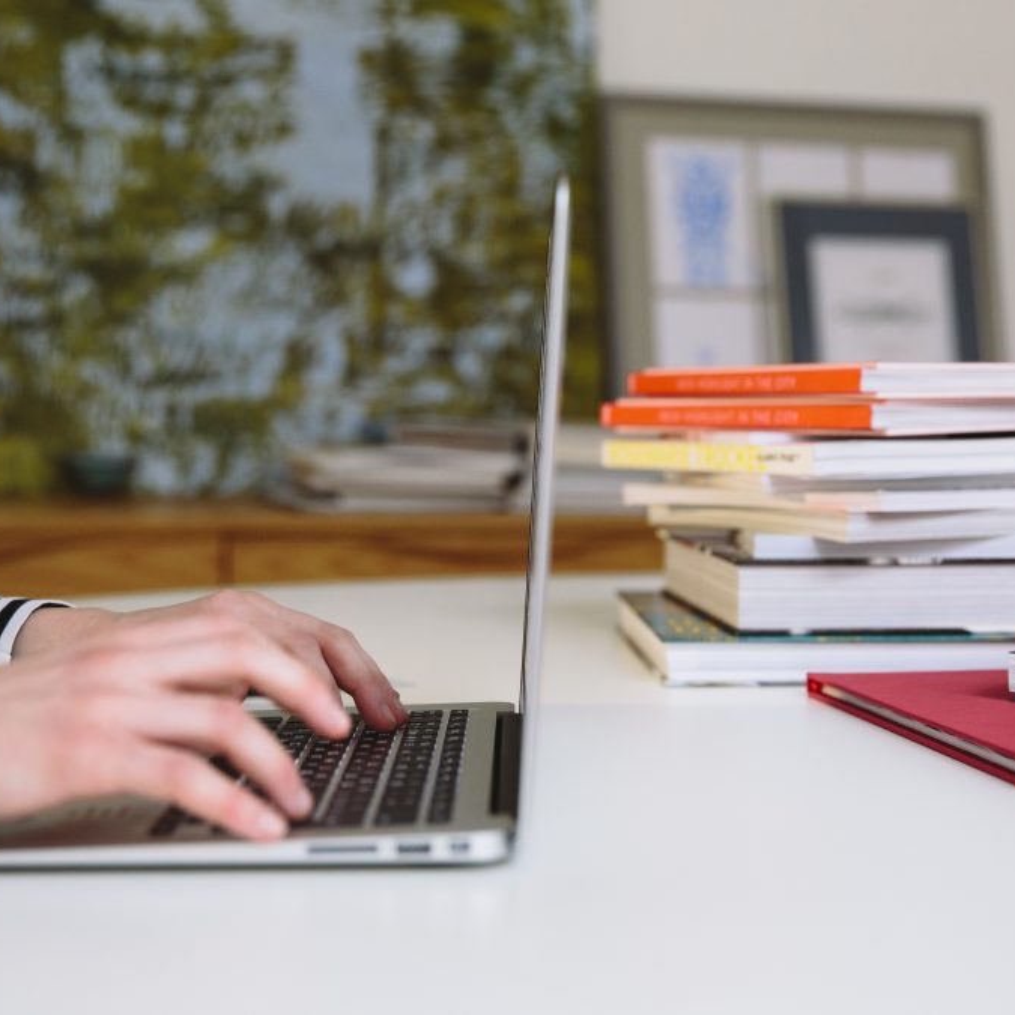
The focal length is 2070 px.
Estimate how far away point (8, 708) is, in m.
0.65
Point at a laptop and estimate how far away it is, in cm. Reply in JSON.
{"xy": [351, 776], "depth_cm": 72.0}
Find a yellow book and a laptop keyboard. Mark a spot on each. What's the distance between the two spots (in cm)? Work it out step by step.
Yellow book: pixel (892, 454), depth ~ 90.3 cm
Laptop keyboard: pixel (366, 773), depth ~ 72.3 cm
Difference in the image plane ~ 24.5 cm
Depth difference = 90.3 - 72.3 = 18.0 cm
Straight-line distance = sqrt(difference in the image plane**2 + depth difference**2) = sqrt(24.5**2 + 18.0**2) = 30.4 cm
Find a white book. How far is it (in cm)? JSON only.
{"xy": [910, 498], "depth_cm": 90.7}
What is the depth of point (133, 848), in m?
0.66
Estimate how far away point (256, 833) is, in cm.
64.8
